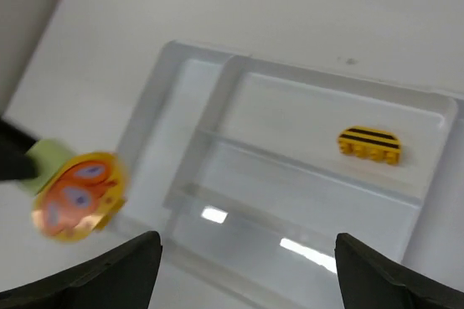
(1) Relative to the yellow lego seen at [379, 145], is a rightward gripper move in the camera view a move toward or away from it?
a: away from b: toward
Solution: b
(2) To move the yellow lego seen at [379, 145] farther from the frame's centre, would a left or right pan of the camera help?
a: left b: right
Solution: a
